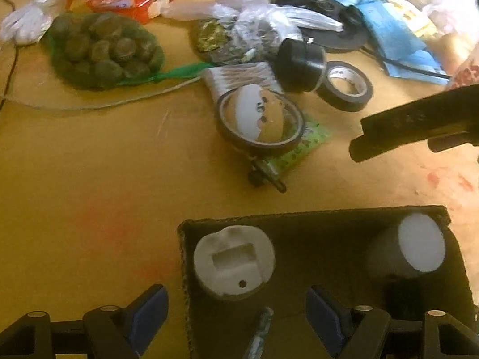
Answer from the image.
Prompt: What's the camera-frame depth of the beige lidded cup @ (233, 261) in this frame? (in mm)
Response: 201 millimetres.

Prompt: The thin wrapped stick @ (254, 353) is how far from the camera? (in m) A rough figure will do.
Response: 0.21 metres.

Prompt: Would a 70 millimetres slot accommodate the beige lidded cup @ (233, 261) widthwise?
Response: Yes.

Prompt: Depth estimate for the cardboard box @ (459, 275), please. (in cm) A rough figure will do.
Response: 24 centimetres.

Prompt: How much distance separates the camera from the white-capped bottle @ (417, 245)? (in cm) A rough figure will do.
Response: 24 centimetres.

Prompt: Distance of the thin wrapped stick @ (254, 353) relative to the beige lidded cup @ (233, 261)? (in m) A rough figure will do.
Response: 0.07 metres.

